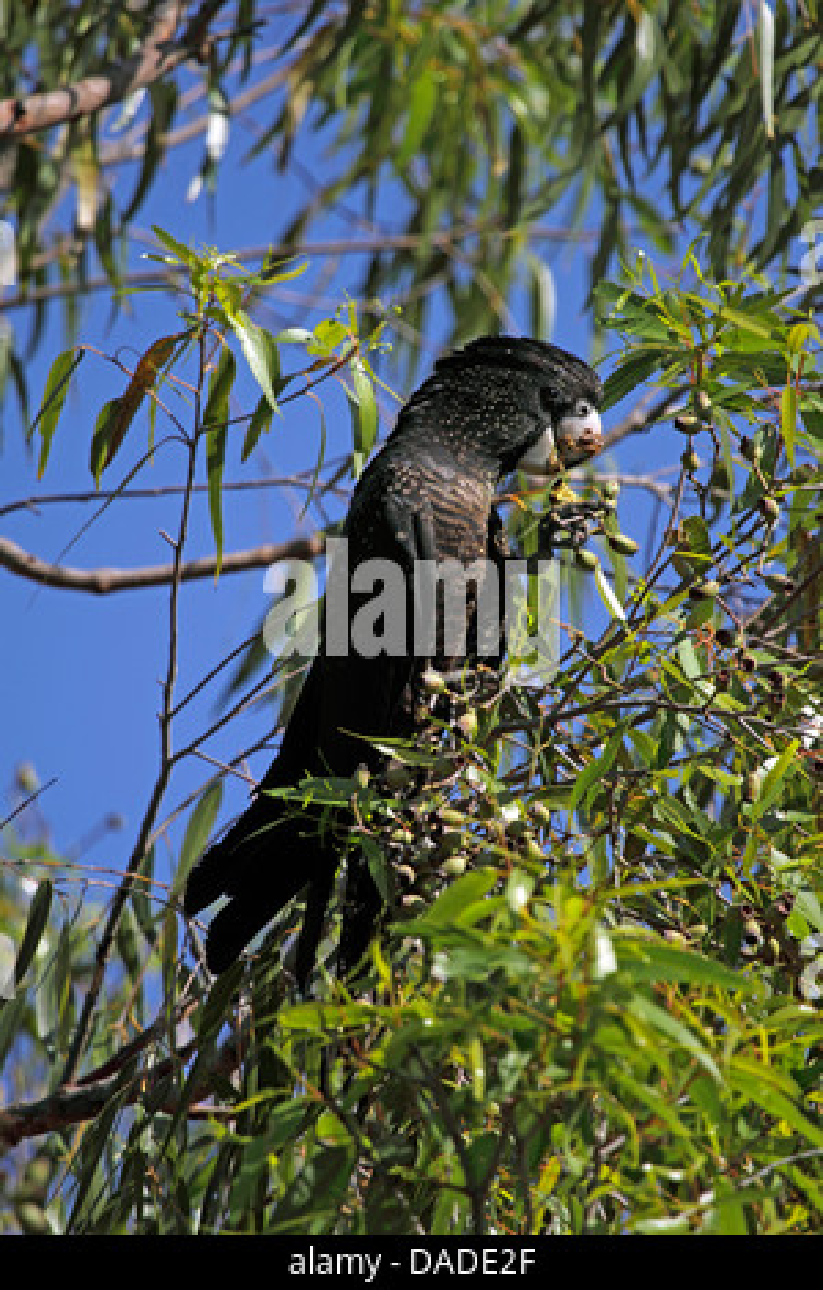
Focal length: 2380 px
Q: Depth to the narrow leaf at [56, 402], please. Report lengths in m. Tell me briefly.
A: It's about 1.83 meters away.
Q: Depth to the green leaf at [218, 440], please. Report lengths in m. Tell me briefly.
A: It's about 1.84 meters away.
Q: Depth to the surface at [550, 937], please. Report lengths in m. Tell me briefly.
A: It's about 1.33 meters away.
Q: Depth to the surface at [423, 520], please. Report lengths in m. Tell me briefly.
A: It's about 1.93 meters away.
Q: Depth to the surface at [821, 4], please. Report lengths in m. Tell me briefly.
A: It's about 2.44 meters away.
